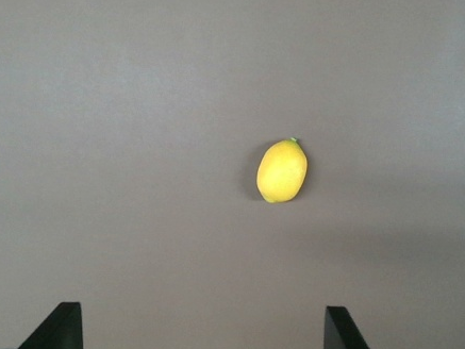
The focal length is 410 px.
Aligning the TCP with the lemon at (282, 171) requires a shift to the right.
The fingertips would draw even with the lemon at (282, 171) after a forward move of 38.1 cm.
